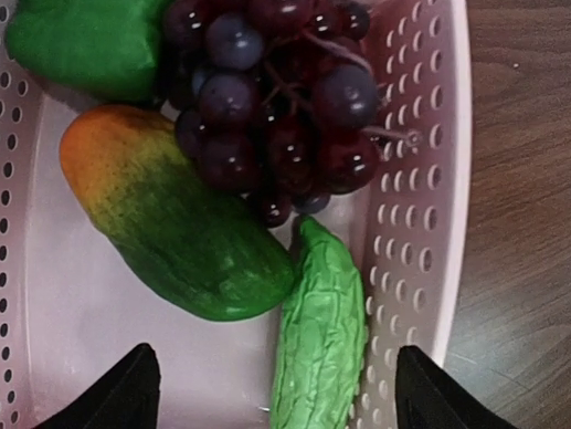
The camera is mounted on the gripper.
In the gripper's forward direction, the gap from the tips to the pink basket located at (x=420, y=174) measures 0.06 meters.
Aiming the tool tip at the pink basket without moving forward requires 0.05 meters right and 0.03 meters up.
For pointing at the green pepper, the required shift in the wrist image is up.
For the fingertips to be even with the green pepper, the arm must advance 0.08 meters.
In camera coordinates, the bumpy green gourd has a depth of 0.15 meters.
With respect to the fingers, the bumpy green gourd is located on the right.
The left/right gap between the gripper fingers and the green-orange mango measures 0.04 meters left.
